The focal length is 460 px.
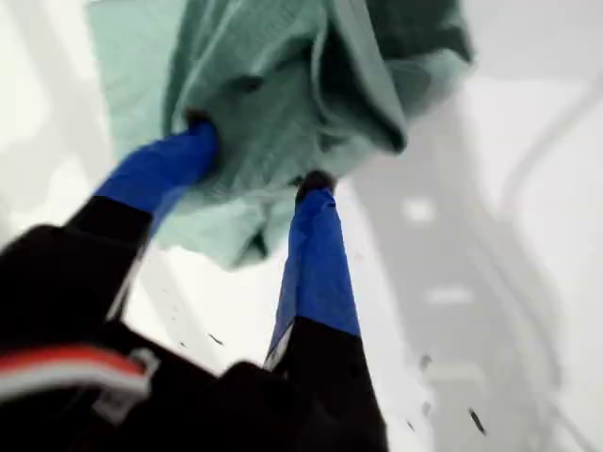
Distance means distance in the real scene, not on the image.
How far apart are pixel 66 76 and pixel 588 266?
12.36 inches

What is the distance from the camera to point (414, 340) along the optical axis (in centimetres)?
26.0

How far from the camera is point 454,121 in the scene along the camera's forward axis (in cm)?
19.7

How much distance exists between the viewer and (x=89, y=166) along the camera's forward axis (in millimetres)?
329

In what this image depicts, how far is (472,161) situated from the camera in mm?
203

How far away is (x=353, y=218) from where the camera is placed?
246 millimetres

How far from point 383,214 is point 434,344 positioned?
0.265 ft

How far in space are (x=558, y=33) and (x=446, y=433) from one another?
229 millimetres

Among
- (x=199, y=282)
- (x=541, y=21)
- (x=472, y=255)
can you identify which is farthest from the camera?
(x=199, y=282)

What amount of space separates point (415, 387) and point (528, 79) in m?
0.183

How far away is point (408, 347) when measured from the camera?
264mm

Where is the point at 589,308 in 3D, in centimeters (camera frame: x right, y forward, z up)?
(13.4, 21.5, -3.8)

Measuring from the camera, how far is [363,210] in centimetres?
24.0

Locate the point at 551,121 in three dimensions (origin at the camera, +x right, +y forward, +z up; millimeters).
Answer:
(99, 182, 41)

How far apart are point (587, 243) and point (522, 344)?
67 mm

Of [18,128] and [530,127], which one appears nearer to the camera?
[530,127]

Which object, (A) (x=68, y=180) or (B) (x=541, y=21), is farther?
(A) (x=68, y=180)

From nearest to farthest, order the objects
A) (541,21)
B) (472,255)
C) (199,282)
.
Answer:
(541,21) → (472,255) → (199,282)

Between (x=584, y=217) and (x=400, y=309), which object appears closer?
(x=584, y=217)

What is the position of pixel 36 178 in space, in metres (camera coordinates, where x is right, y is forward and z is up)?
(-0.206, 0.366, 0.038)

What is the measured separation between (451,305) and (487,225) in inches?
2.11

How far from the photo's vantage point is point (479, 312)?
24.1 centimetres

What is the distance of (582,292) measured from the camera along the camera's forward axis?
211 millimetres
